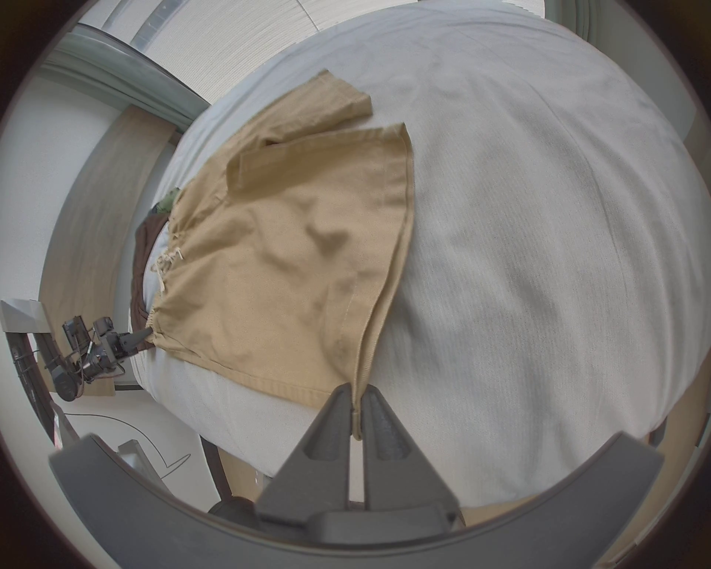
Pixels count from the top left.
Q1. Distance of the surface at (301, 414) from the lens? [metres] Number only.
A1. 0.15

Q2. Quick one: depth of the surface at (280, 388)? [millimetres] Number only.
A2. 149

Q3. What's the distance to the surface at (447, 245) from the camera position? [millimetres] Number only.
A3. 130

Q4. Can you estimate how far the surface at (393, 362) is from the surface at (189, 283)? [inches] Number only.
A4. 11

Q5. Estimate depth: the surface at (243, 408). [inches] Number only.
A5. 7

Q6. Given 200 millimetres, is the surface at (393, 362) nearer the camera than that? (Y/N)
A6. Y

